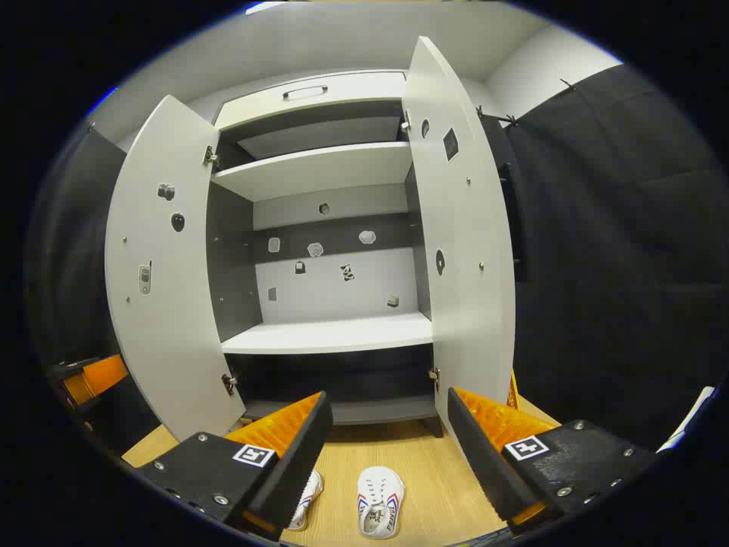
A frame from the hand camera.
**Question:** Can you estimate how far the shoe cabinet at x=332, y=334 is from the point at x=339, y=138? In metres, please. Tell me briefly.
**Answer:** ~0.628 meters

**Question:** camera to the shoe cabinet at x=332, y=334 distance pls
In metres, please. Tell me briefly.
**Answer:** 0.524 meters from the camera.

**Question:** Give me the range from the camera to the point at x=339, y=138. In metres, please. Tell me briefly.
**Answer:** Roughly 0.630 meters.

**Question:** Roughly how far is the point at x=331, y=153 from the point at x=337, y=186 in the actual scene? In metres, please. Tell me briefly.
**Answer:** Approximately 0.218 meters.

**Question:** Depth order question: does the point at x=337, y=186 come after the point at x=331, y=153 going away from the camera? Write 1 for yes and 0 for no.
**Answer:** 1

